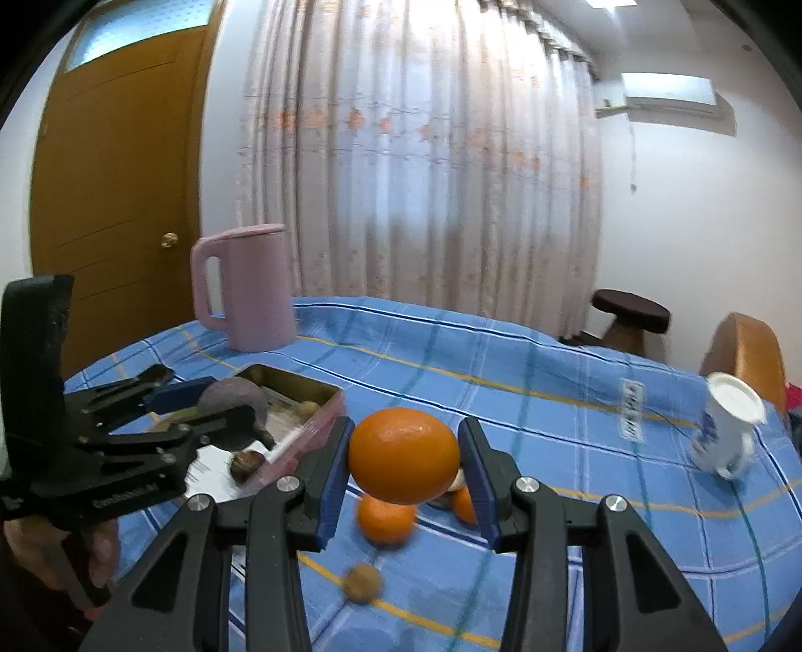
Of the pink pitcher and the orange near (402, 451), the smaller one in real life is the orange.
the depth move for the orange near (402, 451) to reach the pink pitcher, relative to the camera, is farther
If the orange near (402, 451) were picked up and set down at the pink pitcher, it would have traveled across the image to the left.
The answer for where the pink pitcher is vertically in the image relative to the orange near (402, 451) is up.
